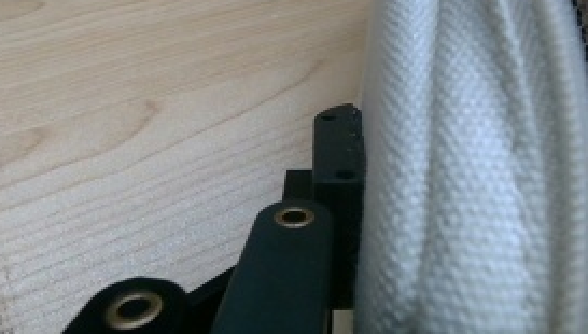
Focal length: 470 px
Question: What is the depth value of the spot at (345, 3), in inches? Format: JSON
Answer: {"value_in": 8.1}

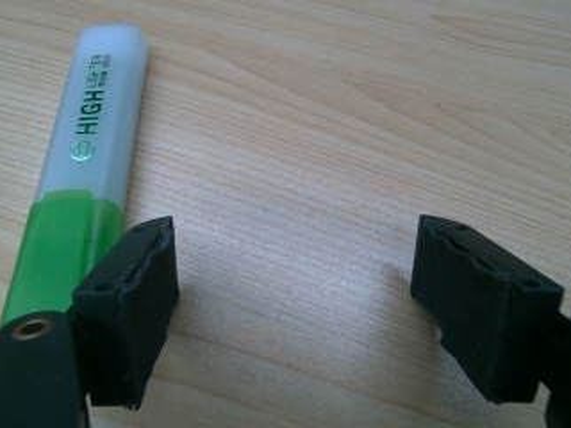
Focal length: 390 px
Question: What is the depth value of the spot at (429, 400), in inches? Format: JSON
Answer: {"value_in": 3.8}

